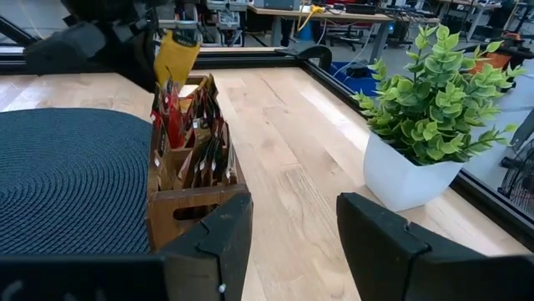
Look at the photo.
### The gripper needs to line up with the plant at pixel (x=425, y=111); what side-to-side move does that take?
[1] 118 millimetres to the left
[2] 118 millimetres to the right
2

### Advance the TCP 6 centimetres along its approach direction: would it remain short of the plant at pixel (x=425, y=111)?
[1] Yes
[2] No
1

